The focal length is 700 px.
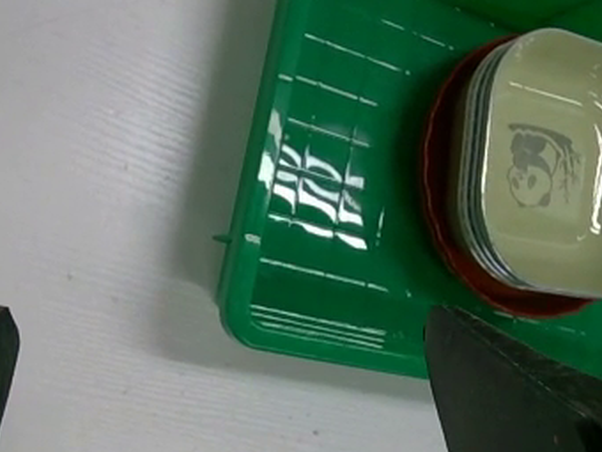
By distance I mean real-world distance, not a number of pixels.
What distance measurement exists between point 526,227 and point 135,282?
0.751 feet

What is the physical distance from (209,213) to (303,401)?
116 millimetres

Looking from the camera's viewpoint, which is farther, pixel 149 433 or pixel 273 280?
pixel 273 280

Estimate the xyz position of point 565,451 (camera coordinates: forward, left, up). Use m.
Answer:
(0.089, -0.033, -0.028)

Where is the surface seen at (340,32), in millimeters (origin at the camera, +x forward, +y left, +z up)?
(404, -22, 111)

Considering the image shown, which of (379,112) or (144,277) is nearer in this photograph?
(144,277)

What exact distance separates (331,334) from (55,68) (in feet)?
0.665

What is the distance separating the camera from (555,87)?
1.383 ft

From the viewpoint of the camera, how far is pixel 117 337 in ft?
1.117

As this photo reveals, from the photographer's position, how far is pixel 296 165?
38.6 cm

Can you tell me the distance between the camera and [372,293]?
403 millimetres

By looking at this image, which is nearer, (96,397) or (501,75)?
(96,397)

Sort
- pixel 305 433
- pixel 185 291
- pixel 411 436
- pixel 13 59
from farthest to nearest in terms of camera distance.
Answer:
pixel 411 436 → pixel 305 433 → pixel 185 291 → pixel 13 59

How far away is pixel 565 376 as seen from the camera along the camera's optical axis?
4.06 inches

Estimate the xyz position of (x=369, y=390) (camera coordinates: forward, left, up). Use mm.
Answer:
(402, -39, -95)

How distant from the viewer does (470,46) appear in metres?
0.444

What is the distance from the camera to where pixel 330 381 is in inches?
15.40

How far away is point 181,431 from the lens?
35.2 centimetres

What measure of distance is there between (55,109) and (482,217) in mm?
223

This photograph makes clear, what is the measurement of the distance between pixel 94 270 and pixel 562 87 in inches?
11.37

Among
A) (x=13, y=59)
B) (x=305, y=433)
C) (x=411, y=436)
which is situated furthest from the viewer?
(x=411, y=436)

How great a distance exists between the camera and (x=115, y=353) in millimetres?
340

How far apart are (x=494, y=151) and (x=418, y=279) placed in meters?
0.085
